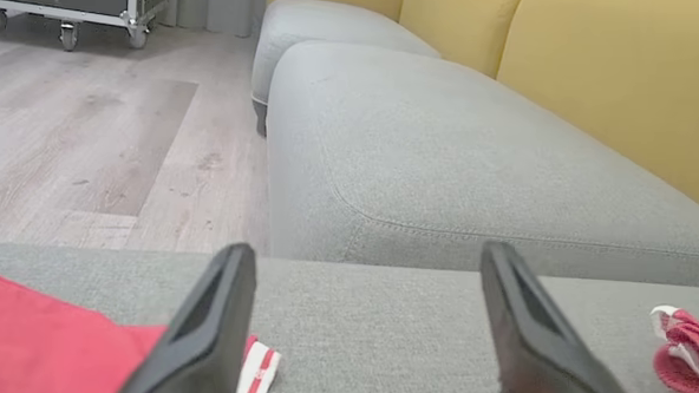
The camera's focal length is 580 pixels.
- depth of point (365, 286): 0.38 m
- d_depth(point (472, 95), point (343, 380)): 0.83 m
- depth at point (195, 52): 2.78 m
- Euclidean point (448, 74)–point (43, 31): 2.15 m
